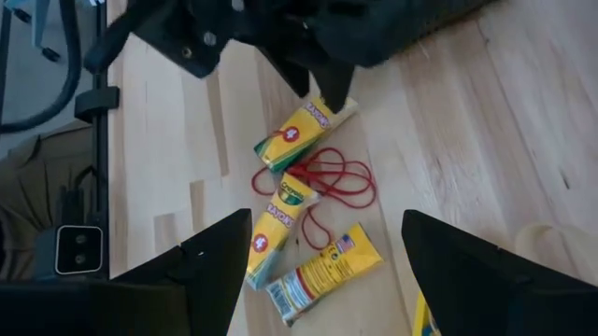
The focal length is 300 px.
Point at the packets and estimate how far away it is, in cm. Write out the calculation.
Position in the image: (281, 229)
Edges: (257, 222), (286, 240)
Apparent span = √((286 - 257)² + (240 - 222)²) = 34 px
Real span ≈ 2.9 cm
Depth = focal length · real span / apparent span = 300 · 2.9 / 34 = 25.6 cm
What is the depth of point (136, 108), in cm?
34.1
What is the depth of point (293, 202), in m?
0.248
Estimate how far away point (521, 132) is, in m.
0.243
